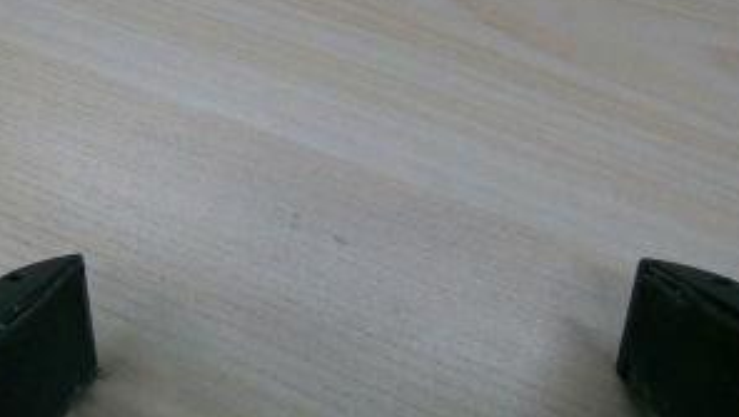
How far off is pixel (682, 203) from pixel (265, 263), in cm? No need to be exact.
Close to 9 cm.
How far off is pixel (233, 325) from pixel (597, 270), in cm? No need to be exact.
Close to 7 cm.
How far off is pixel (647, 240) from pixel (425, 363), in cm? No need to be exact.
Close to 5 cm.
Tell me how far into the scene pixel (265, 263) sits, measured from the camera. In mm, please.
About 107 mm from the camera.
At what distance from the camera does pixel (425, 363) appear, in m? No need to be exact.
Pixel (425, 363) sits about 0.10 m away.
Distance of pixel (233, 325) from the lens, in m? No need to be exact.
That's 0.10 m.
